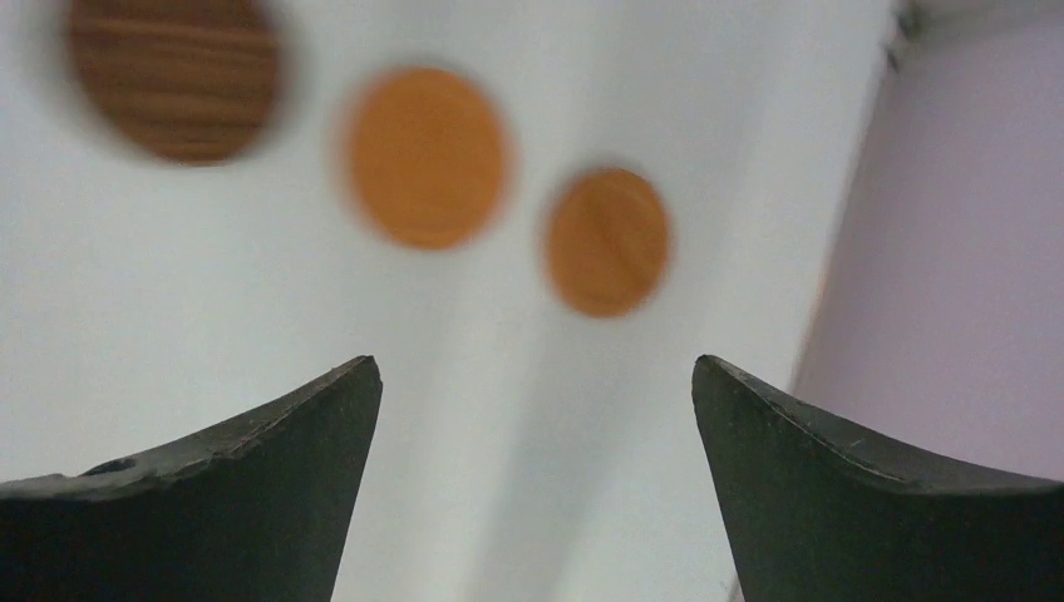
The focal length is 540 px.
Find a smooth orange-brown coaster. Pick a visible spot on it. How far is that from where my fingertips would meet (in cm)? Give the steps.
Where the fingertips would meet: pixel (534, 365), depth ≈ 14.9 cm
Smooth orange-brown coaster: pixel (611, 232), depth ≈ 32.5 cm
Ahead = object depth - fingertip depth = 32.5 - 14.9 = 17.6 cm
Right of the fingertips ≈ 4.6 cm
Down from the fingertips ≈ -6.0 cm
Straight-line distance = sqrt(ahead^2 + right^2 + down^2) = sqrt(17.6^2 + 4.6^2 + (-6.0)^2) = 19.2 cm
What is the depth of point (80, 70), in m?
0.209
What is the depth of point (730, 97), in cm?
35.0
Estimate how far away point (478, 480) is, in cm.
31.4
